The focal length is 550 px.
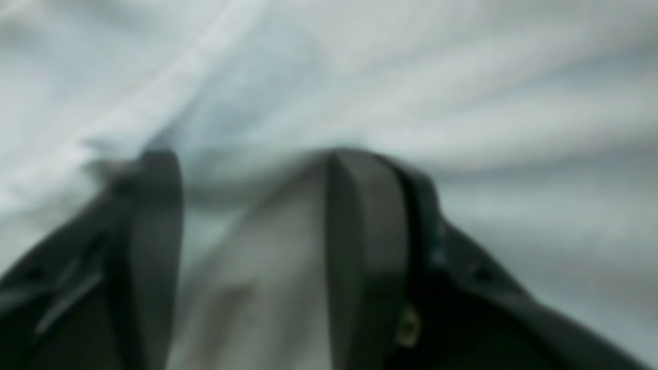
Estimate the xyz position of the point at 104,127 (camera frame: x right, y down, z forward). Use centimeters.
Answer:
(-4.8, -1.2, 11.3)

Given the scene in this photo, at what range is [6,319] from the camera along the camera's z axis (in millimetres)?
64

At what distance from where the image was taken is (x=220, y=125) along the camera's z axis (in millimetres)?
117

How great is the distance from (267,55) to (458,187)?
0.050 metres

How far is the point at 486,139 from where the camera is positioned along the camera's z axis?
12.3cm

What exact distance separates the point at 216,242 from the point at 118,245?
3.8 centimetres

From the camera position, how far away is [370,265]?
8.7 cm

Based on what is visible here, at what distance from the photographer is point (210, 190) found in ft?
0.387

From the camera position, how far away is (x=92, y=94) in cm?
11.2

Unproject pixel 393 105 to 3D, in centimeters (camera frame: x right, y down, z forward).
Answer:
(1.3, -1.7, 12.1)

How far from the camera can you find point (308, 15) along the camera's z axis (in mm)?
117

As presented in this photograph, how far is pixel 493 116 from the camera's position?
0.403 feet

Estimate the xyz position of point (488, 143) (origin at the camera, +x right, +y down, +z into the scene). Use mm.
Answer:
(34, -9, 123)

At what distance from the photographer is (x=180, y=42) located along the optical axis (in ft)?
0.371
